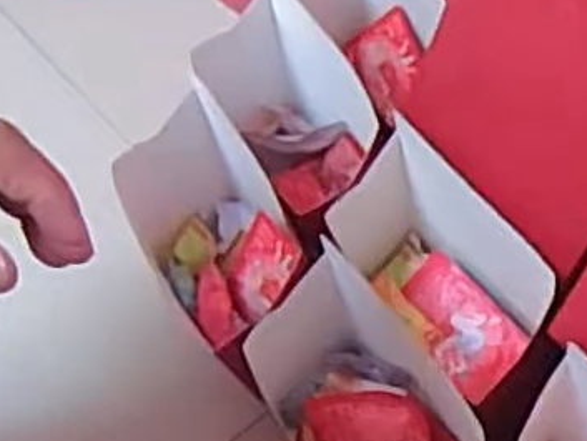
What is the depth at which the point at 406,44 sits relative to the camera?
78.3 centimetres

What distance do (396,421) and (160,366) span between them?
0.284 meters

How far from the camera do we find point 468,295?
70.1 centimetres

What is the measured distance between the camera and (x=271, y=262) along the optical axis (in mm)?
701

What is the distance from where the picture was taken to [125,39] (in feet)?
3.515

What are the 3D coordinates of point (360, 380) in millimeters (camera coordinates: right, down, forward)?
(46, 109, 696)

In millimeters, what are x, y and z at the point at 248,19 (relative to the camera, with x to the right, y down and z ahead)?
(-32, -144, 744)

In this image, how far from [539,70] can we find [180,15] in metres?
0.545

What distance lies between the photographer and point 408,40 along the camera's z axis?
0.782 meters

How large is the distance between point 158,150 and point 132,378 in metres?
0.252

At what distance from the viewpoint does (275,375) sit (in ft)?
2.389

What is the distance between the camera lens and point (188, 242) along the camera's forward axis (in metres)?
0.767

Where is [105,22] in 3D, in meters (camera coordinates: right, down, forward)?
(-0.192, -0.203, 1.071)

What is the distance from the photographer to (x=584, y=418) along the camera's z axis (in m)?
0.610

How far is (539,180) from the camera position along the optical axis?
631mm

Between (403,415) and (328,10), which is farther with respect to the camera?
(328,10)

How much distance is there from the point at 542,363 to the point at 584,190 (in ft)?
0.360

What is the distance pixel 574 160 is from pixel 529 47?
73mm

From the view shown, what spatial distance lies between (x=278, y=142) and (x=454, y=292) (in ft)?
0.623
